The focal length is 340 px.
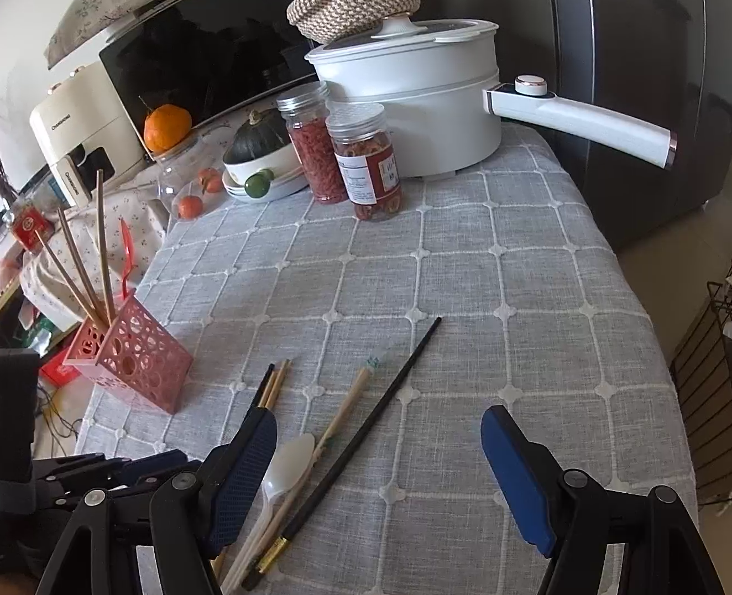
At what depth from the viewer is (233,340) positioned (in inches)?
12.10

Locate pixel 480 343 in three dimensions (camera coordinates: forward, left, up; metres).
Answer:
(0.241, -0.085, -0.034)

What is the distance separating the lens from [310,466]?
0.670ft

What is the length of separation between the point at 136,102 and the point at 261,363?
0.52 metres

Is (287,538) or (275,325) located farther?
(275,325)

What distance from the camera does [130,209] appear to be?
0.53 meters

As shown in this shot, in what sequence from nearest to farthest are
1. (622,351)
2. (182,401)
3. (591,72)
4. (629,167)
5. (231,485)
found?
(231,485) < (622,351) < (182,401) < (591,72) < (629,167)

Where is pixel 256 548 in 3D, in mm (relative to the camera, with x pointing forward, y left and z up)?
(173, 76, -165)

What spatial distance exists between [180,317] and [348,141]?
0.26 metres

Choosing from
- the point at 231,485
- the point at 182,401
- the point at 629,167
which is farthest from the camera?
the point at 629,167

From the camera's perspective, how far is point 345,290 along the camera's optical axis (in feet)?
1.02

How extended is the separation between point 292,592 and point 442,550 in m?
0.10

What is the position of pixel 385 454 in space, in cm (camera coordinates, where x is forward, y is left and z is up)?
(20.5, -1.2, -10.2)

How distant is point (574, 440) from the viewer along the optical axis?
0.17m

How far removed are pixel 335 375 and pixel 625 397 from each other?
216 millimetres

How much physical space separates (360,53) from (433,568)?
418 mm

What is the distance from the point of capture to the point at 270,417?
109 millimetres

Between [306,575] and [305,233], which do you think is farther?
[305,233]

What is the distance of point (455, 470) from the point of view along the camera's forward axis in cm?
18.7

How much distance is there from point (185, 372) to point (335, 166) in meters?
0.28

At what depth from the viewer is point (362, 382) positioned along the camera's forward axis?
243mm

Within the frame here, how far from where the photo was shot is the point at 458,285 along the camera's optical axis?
0.923 feet

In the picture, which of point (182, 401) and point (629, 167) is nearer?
point (182, 401)
